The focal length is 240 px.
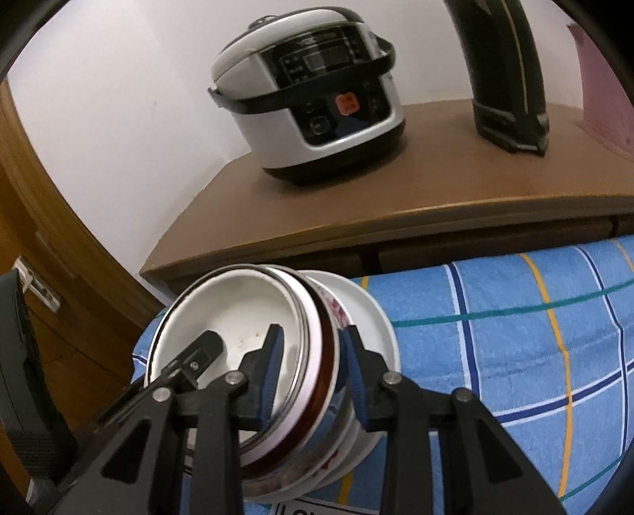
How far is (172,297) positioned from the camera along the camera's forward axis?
40.5 cm

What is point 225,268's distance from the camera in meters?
0.144

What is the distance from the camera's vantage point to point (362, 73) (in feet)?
0.563

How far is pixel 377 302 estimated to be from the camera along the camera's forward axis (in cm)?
18.2

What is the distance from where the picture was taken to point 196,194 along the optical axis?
49.1cm

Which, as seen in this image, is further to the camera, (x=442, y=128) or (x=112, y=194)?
(x=112, y=194)

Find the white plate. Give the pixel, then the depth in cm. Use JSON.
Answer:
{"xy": [377, 317], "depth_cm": 17.6}

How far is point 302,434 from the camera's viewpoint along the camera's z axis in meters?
0.071

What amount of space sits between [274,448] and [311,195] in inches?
9.55

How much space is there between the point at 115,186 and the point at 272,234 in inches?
12.76

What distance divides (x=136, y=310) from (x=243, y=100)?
1.161ft

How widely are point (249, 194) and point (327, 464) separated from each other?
344mm

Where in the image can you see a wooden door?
[40, 253]

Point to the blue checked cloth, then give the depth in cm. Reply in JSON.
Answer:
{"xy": [515, 317], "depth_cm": 12.8}

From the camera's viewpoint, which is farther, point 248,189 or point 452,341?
point 248,189

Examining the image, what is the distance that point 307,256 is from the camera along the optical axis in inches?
9.67

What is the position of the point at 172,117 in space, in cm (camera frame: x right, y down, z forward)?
(-31.3, -35.2, 40.9)

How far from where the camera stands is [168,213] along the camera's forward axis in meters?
0.418

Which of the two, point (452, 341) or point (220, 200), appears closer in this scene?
point (452, 341)

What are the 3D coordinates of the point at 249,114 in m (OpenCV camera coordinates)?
(-0.061, -0.161, 0.207)
